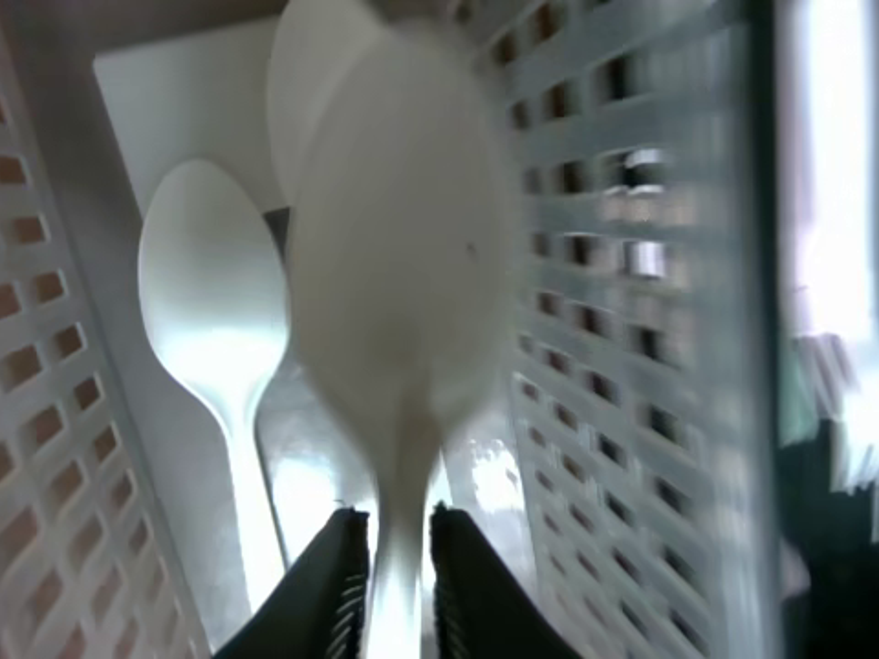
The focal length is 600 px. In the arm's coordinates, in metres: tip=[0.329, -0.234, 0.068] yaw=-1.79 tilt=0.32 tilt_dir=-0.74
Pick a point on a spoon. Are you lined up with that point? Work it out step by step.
Spoon: pixel (211, 268)
Spot straight below the gripper: (346, 404)
Offset right in the image ≈ -0.035 m
Offset up in the image ≈ 0.037 m
Image right, in the arm's axes = (cos(yaw), sin(yaw)) = (cos(-1.79), sin(-1.79)) = (-0.217, -0.976)
Image up, in the arm's axes = (-sin(yaw), cos(yaw)) = (0.976, -0.217)
Move = offset right · image right + offset up · image up = -0.035 · (-0.217, -0.976) + 0.037 · (0.976, -0.217) = (0.044, 0.026) m
New position = tip + move = (0.329, -0.234) + (0.044, 0.026) = (0.373, -0.208) m
Distance to move = √(0.044² + 0.026²) = 0.051 m
Lined up (within 0.02 m)? 0.051 ≥ 0.02, so no
